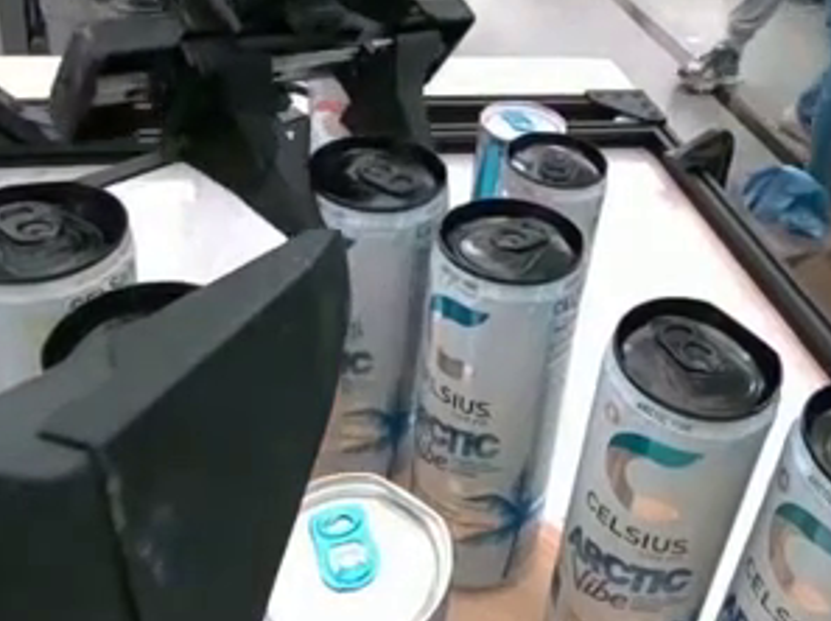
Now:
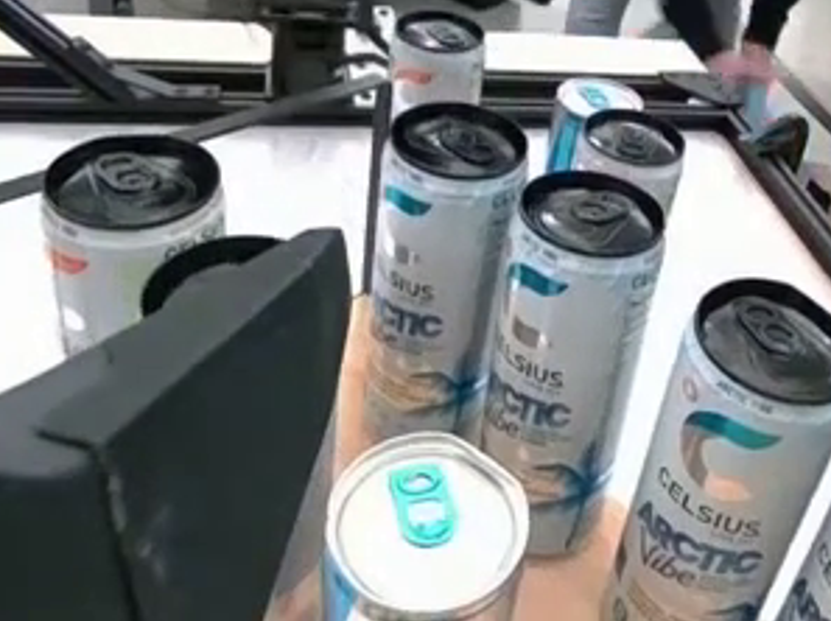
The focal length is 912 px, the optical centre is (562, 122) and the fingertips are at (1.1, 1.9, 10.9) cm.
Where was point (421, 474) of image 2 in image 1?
[342, 516]
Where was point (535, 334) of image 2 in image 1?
[460, 365]
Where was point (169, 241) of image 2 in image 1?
[74, 293]
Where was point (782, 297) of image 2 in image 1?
[699, 315]
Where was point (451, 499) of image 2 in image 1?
[373, 540]
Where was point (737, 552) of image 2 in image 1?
[666, 571]
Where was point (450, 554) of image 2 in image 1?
[372, 596]
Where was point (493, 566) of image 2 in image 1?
[417, 605]
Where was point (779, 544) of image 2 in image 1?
[708, 560]
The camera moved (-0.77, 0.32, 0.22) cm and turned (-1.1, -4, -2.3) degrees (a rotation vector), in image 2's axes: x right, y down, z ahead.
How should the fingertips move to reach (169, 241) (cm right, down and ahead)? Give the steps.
In image 1: (74, 293)
Lens distortion: small, but the parallax is too slight for a reliable depth
Estimated depth: about 28.1 cm
Right of the camera = (x - centre x) * depth / focal length = (169 - 562) * 28.1 / 912 = -12.1 cm
Down from the camera = (y - centre y) * depth / focal length = (241 - 122) * 28.1 / 912 = 3.7 cm
From the fingertips = (right, down, depth) - fingertips = (-12.1, 3.7, 28.1) - (1.1, 1.9, 10.9) = (-13.2, 1.8, 17.2) cm
Would the fingertips close on that exact spot? no
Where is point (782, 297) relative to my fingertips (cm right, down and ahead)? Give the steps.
In image 1: (699, 315)
Lens distortion: small
Corrected for the turn = (699, 315) rotated by (1.1, 4, 2.3) degrees = (757, 306)
Parallax in x = 757 - 782 = -25 px
Pixels from centre = 757 - 562 = 195 px
Depth = (focal length * move right - pixels from centre * move ahead) / parallax = (912 * (-0.77) - 195 * 0.22) / (-25) = (-702.24 - 42.9) / (-25) = -745.14 / (-25) = 29.8 cm
Right of the camera = (x - centre x) * depth / focal length = (782 - 562) * 29.8 / 912 = 7.2 cm
Down from the camera = (y - centre y) * depth / focal length = (297 - 122) * 29.8 / 912 = 5.7 cm
From the fingertips = (right, down, depth) - fingertips = (7.2, 5.7, 29.8) - (1.1, 1.9, 10.9) = (6.1, 3.8, 18.9) cm
Would the fingertips close on that exact spot? no
